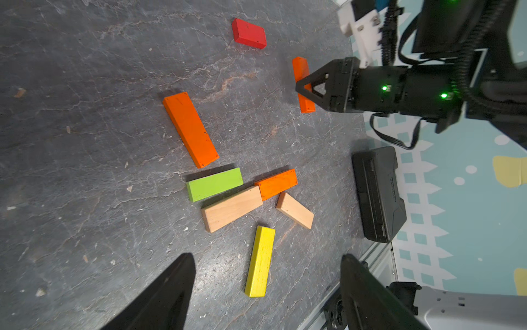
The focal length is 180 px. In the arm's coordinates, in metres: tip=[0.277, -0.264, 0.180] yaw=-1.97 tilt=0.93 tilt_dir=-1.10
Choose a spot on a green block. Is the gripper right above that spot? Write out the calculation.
Green block: at (204, 187)
Where the gripper would land: (175, 227)
Offset right in the picture ~ 0.028 m
Offset up in the picture ~ 0.044 m
Picture right, in the arm's axes = (cos(yaw), sin(yaw)) = (cos(-1.97), sin(-1.97)) = (-0.389, -0.921)
Picture up, in the arm's axes = (-sin(yaw), cos(yaw)) = (0.921, -0.389)
Move = offset right * picture right + offset up * picture up = 0.028 * (-0.389, -0.921) + 0.044 * (0.921, -0.389) = (0.030, -0.043) m
Target = tip + move = (0.277, -0.264) + (0.030, -0.043) = (0.307, -0.307) m
Length of the move = sqrt(0.030**2 + (-0.043)**2) = 0.052 m
Lined up (within 0.02 m)? 0.052 >= 0.02, so no
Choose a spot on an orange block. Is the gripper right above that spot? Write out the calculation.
Orange block: at (178, 104)
Where the gripper would land: (175, 227)
Offset right in the picture ~ -0.012 m
Offset up in the picture ~ 0.137 m
Picture right, in the arm's axes = (cos(yaw), sin(yaw)) = (cos(-1.97), sin(-1.97)) = (-0.389, -0.921)
Picture up, in the arm's axes = (-sin(yaw), cos(yaw)) = (0.921, -0.389)
Move = offset right * picture right + offset up * picture up = -0.012 * (-0.389, -0.921) + 0.137 * (0.921, -0.389) = (0.131, -0.042) m
Target = tip + move = (0.277, -0.264) + (0.131, -0.042) = (0.408, -0.306) m
Length of the move = sqrt(0.131**2 + (-0.042)**2) = 0.138 m
Lined up (within 0.02 m)? 0.138 >= 0.02, so no
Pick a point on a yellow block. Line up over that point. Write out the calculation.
Yellow block: at (262, 249)
Where the gripper would land: (175, 227)
Offset right in the picture ~ 0.124 m
Offset up in the picture ~ -0.039 m
Picture right, in the arm's axes = (cos(yaw), sin(yaw)) = (cos(-1.97), sin(-1.97)) = (-0.389, -0.921)
Picture up, in the arm's axes = (-sin(yaw), cos(yaw)) = (0.921, -0.389)
Move = offset right * picture right + offset up * picture up = 0.124 * (-0.389, -0.921) + (-0.039) * (0.921, -0.389) = (-0.084, -0.099) m
Target = tip + move = (0.277, -0.264) + (-0.084, -0.099) = (0.193, -0.363) m
Length of the move = sqrt((-0.084)**2 + (-0.099)**2) = 0.130 m
Lined up before moving (within 0.02 m)? 0.130 >= 0.02, so no
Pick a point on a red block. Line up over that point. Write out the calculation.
Red block: at (249, 35)
Where the gripper would land: (175, 227)
Offset right in the picture ~ 0.088 m
Offset up in the picture ~ 0.286 m
Picture right, in the arm's axes = (cos(yaw), sin(yaw)) = (cos(-1.97), sin(-1.97)) = (-0.389, -0.921)
Picture up, in the arm's axes = (-sin(yaw), cos(yaw)) = (0.921, -0.389)
Move = offset right * picture right + offset up * picture up = 0.088 * (-0.389, -0.921) + 0.286 * (0.921, -0.389) = (0.229, -0.192) m
Target = tip + move = (0.277, -0.264) + (0.229, -0.192) = (0.506, -0.456) m
Length of the move = sqrt(0.229**2 + (-0.192)**2) = 0.299 m
Lined up before moving (within 0.02 m)? 0.299 >= 0.02, so no
